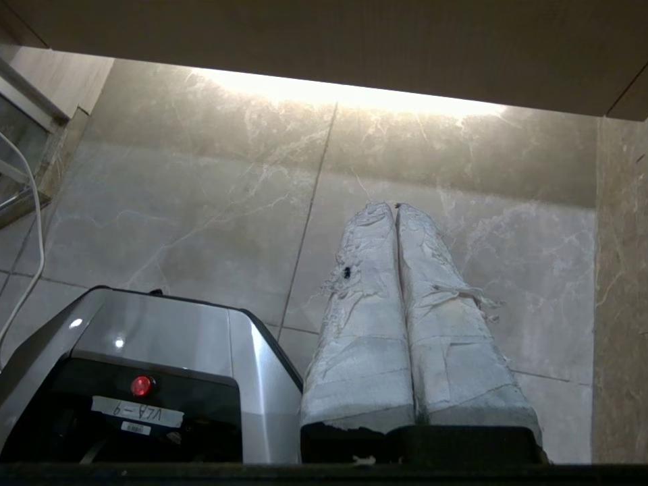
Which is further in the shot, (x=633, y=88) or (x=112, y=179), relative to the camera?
(x=112, y=179)

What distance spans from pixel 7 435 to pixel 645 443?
2.720 feet

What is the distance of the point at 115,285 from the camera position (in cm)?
90.2

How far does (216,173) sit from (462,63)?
0.555 m

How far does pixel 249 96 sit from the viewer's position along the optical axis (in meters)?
1.021

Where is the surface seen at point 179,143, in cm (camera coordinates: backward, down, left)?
(-100.1, -22.2, 32.0)

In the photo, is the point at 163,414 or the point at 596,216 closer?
the point at 163,414

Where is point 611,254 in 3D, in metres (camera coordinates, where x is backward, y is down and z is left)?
(-0.727, 0.021, -0.502)

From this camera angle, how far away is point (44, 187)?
979 millimetres

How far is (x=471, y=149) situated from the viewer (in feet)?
2.951

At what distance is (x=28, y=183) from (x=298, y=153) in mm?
567

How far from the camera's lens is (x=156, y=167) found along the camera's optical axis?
0.988 meters

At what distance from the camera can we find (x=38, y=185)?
969 millimetres

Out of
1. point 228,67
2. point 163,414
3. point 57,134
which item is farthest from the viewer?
point 57,134

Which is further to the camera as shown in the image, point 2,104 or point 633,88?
point 2,104

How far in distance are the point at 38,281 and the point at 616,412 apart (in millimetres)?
1084

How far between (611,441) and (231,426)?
22.21 inches

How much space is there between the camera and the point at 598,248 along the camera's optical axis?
78.6 cm

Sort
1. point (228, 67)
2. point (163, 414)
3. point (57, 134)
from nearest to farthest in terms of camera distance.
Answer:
point (163, 414) → point (228, 67) → point (57, 134)

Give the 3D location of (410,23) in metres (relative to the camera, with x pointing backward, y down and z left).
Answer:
(-0.594, -0.302, -0.119)

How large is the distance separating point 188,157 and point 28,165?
0.321 meters

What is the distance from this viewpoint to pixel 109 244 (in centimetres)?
93.6

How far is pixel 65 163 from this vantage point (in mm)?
1021
